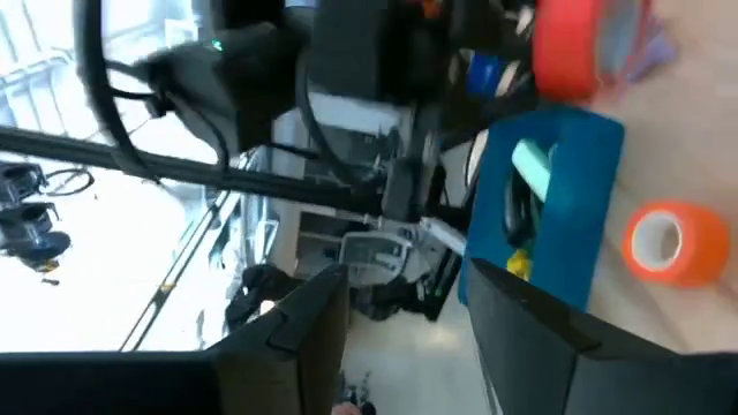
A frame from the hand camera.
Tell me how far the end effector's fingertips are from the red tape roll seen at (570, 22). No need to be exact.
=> 6 in.
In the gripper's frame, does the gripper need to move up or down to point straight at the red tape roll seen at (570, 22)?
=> Up.
